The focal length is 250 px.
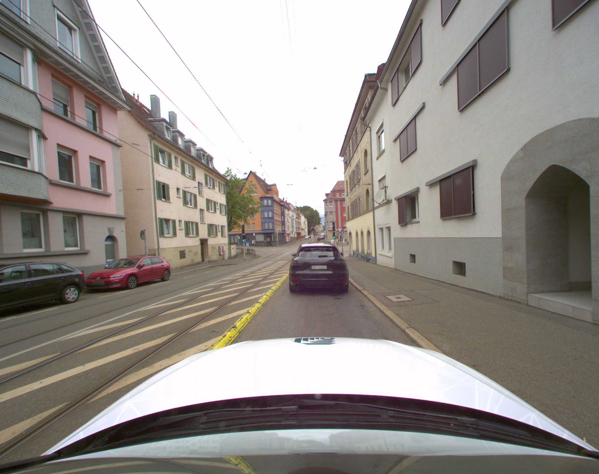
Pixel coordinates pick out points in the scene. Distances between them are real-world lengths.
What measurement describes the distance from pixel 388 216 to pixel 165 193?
18.1m

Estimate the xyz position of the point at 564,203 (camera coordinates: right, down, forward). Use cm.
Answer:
(547, -68, 484)

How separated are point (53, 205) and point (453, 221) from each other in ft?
55.8

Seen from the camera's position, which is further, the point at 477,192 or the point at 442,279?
the point at 442,279

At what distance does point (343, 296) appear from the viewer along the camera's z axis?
7.24 m

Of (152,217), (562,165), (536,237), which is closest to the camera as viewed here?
(562,165)

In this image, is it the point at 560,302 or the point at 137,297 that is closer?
the point at 560,302

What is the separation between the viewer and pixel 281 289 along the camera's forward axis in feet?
28.7

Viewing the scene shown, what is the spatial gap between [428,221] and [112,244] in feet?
57.7

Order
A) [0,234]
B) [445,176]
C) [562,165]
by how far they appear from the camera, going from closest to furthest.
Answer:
[562,165], [445,176], [0,234]

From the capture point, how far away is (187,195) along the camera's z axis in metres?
25.3

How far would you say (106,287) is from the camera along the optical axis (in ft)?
35.4

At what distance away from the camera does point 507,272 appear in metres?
5.18

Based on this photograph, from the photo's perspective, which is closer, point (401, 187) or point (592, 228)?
point (592, 228)

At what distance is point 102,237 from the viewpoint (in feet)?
48.8

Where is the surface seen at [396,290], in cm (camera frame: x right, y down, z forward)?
(297, 160, 731)

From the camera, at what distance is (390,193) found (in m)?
13.6

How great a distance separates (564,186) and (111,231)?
1962 centimetres

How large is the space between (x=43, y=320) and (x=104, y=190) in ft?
38.1

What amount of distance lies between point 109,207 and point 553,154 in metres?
19.4

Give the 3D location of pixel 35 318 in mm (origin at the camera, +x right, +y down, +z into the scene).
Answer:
(-6676, 2057, 6579)

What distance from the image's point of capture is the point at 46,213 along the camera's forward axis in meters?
12.0

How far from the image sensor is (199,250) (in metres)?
26.6
